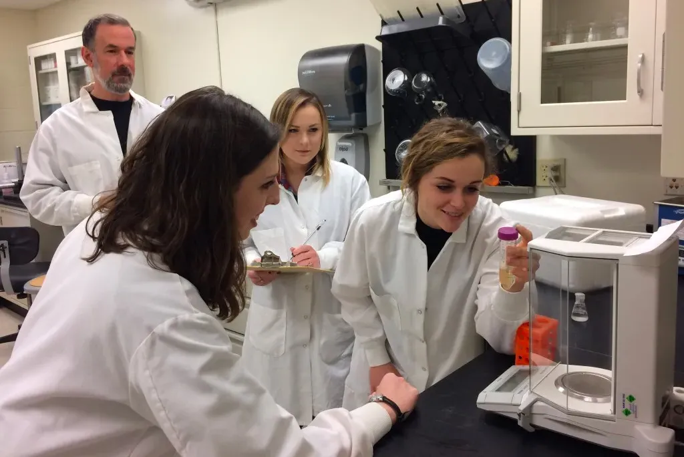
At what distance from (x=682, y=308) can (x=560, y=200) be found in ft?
1.61

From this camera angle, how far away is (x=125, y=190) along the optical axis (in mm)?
844

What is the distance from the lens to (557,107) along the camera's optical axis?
1747 mm

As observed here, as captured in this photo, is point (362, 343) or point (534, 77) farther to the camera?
point (534, 77)

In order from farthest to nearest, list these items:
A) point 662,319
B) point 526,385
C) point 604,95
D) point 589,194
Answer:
point 589,194 > point 604,95 > point 526,385 > point 662,319

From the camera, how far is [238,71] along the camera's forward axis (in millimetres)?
3160

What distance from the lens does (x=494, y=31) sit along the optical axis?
2.08 m

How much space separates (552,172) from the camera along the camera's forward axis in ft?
6.69

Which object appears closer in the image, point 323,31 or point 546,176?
point 546,176

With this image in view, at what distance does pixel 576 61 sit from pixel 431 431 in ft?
4.31

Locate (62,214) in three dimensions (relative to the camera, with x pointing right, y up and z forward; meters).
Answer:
(-1.09, 0.06, 2.16)

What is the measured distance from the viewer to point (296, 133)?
1.82 m

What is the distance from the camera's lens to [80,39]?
147 inches

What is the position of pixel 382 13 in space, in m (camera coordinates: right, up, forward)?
(0.17, 0.89, 2.29)

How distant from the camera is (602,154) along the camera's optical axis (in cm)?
196

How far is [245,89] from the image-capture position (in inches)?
124

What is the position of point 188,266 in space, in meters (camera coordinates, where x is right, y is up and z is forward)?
(-0.22, -0.06, 0.79)

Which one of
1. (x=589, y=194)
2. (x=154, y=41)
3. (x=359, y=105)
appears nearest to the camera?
(x=589, y=194)

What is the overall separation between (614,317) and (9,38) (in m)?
5.41

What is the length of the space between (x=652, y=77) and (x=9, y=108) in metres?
5.06

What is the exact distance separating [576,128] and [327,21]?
4.73 ft

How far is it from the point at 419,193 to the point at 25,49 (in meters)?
4.81

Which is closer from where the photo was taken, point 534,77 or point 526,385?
point 526,385
